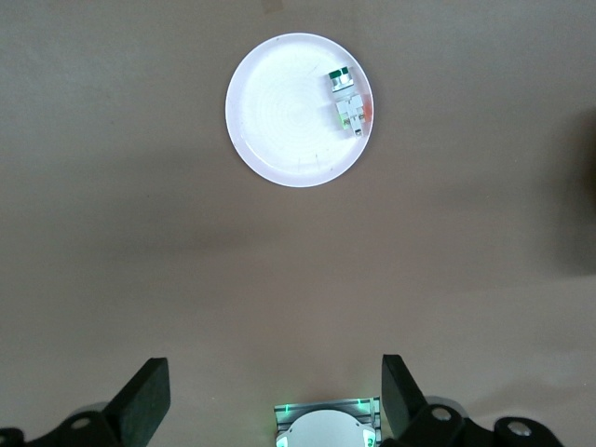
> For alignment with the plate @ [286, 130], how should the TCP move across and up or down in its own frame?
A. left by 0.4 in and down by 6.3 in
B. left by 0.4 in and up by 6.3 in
B
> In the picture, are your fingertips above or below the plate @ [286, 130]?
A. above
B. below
B
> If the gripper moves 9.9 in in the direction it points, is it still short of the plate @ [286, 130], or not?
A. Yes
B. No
A
